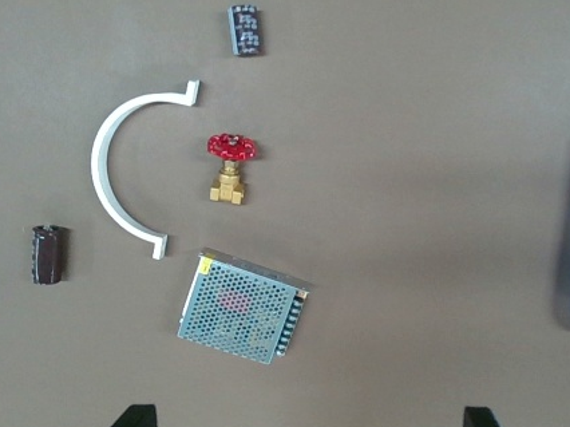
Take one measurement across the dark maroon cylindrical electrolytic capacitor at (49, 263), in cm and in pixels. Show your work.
Real size ≈ 6.6 cm
Endpoints: (49, 225), (49, 284)
Size in pixels = 284 - 225 = 59 px
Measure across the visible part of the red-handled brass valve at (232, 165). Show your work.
Real size ≈ 7.3 cm
Endpoints: (232, 134), (232, 202)
Size in pixels = 202 - 134 = 68 px
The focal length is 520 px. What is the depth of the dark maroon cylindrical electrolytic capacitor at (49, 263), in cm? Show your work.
Depth = focal length · real size / size in pixels = 520 · 6.6 / 59 = 58.2 cm
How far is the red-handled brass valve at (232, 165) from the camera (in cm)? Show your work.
Depth = focal length · real size / size in pixels = 520 · 7.3 / 68 = 55.8 cm
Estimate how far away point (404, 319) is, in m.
0.64
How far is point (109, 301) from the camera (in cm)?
60.6
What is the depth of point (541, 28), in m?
0.57
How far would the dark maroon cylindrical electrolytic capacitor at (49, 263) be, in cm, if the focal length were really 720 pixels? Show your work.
Depth = focal length · real size / size in pixels = 720 · 6.6 / 59 = 80.5 cm
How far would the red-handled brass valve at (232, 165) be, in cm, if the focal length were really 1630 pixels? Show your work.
Depth = focal length · real size / size in pixels = 1630 · 7.3 / 68 = 175.0 cm
